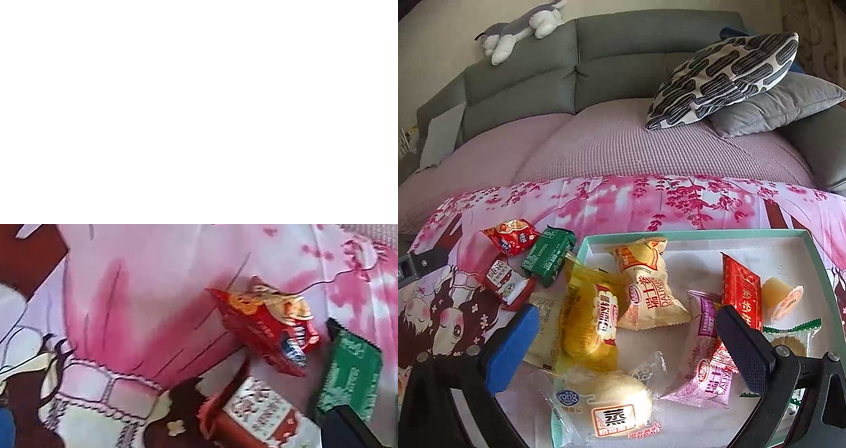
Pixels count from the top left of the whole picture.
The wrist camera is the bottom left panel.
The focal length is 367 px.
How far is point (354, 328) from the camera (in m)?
0.260
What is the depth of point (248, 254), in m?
0.288
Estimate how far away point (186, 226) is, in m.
0.297
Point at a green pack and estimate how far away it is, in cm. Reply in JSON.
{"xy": [349, 373], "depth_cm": 21.4}
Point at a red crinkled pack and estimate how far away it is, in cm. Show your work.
Location: (265, 325)
Edges: (247, 347), (286, 294)
Size in pixels = sqrt((286 - 247)**2 + (347 - 294)**2) = 66 px
Physical size ~ 3.9 cm
Distance from the camera = focal length * physical size / size in pixels = 367 * 3.9 / 66 = 21.7 cm
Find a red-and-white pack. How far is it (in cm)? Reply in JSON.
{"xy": [262, 433], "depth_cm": 18.9}
